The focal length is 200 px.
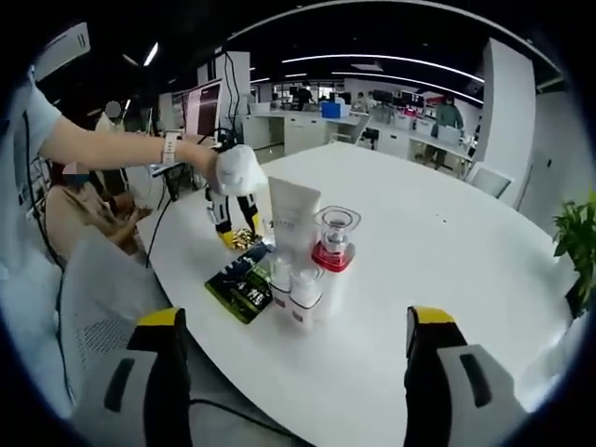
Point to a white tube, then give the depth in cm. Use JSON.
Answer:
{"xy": [293, 219], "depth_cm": 19.6}

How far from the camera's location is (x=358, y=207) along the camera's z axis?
508 millimetres

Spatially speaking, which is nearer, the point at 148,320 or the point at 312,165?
the point at 148,320

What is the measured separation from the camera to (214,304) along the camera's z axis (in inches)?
10.70

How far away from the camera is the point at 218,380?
18.0 centimetres

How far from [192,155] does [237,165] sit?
10.0cm

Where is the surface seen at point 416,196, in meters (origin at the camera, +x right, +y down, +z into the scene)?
(0.410, -0.094, 0.574)

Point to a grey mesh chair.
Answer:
(93,279)

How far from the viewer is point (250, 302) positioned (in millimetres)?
276

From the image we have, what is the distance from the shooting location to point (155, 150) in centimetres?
24.9

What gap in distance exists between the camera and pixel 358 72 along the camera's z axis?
3931mm

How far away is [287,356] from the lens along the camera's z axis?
210 mm

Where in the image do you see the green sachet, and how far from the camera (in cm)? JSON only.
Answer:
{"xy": [240, 282], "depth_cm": 30.7}

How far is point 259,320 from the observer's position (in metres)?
0.253

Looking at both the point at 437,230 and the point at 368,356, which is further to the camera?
the point at 437,230

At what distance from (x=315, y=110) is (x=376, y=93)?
1.726m

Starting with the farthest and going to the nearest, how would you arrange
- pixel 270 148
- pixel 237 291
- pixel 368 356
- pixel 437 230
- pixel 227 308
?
pixel 270 148 → pixel 437 230 → pixel 237 291 → pixel 227 308 → pixel 368 356

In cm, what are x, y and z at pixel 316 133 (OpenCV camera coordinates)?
(29.0, -130.5, 263.0)

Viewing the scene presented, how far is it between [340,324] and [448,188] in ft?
2.542

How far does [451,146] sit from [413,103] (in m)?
2.369
